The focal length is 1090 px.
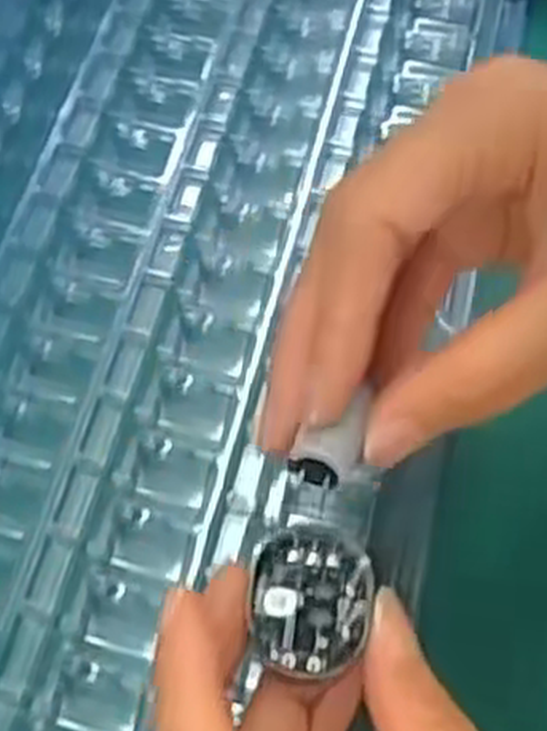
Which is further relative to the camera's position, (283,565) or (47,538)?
(47,538)

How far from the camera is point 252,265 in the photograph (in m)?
0.33

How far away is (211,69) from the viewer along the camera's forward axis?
0.36 meters

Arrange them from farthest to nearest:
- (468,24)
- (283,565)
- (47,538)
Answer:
(468,24)
(47,538)
(283,565)

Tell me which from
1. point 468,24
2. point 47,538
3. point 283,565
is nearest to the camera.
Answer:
point 283,565

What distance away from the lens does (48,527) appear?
0.30m

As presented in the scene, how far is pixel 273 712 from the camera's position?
0.762 ft

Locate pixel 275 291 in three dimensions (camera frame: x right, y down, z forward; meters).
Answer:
(0.000, -0.022, 0.327)

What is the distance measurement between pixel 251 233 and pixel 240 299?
0.02 metres

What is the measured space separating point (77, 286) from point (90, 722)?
121 mm

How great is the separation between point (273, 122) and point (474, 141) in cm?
16.1

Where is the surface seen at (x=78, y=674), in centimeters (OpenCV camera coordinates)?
(-4.8, 7.5, 28.5)

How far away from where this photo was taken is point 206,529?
299 millimetres

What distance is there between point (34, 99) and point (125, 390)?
0.11 m

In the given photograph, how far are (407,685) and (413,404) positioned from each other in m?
0.05

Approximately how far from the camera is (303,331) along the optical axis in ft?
0.73

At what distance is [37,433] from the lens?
0.32m

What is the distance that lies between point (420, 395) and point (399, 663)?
0.05m

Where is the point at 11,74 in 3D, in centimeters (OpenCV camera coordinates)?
(-9.2, -10.1, 37.0)

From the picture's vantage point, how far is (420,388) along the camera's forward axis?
0.22 meters

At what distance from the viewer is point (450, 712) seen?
0.22m
